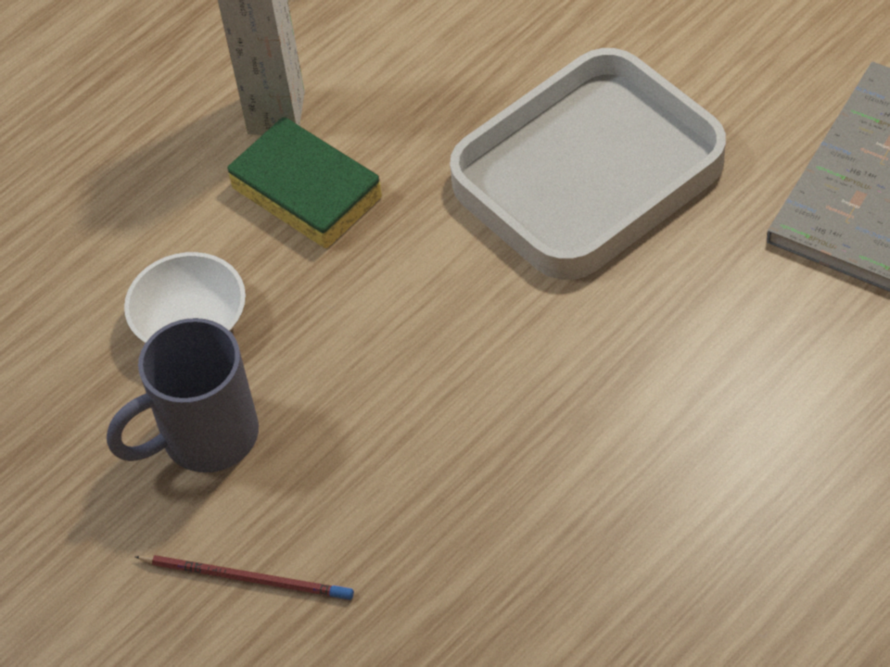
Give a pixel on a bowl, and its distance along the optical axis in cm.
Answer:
[184,293], 148.8 cm

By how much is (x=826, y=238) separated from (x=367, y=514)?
37.9cm

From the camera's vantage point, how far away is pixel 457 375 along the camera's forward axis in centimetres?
143.6

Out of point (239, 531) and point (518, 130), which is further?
point (518, 130)

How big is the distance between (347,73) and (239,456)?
0.352 meters

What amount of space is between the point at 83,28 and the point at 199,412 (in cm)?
44.2

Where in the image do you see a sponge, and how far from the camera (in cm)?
(305,182), 151.3 cm

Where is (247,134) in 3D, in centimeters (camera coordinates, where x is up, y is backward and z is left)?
(15.0, -157.5, 14.9)

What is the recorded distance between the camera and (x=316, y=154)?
1.527 metres

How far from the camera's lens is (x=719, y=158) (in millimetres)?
1504

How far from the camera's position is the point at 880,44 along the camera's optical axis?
1583mm

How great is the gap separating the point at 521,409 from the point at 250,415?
183 mm

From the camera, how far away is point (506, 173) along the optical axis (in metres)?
1.532

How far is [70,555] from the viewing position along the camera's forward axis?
1.376 meters

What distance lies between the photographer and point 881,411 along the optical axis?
1.396m

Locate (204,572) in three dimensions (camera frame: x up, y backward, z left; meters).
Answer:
(-0.155, -1.356, 0.156)

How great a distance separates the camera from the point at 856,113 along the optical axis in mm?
1527

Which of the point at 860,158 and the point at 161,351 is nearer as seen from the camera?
the point at 161,351
